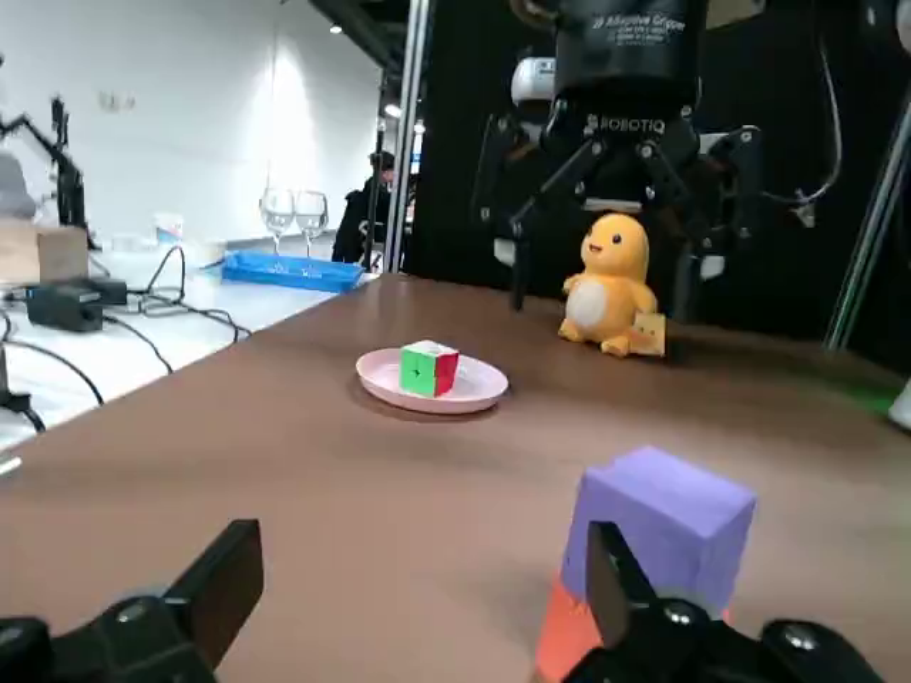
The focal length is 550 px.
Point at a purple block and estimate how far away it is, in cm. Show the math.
Pixel: (685, 518)
Opposite edges: (573, 514), (741, 551)
Span in the image = √((741 − 573)² + (551 − 514)²) = 172 px
Real span ≈ 7.5 cm
Distance from the camera = focal length × real span ÷ span in the image = 550 × 7.5 ÷ 172 = 24.0 cm
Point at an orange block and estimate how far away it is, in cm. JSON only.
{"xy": [571, 633], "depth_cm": 26.6}
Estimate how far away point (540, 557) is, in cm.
38.1
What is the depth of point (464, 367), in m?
0.720
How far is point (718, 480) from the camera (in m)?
0.259
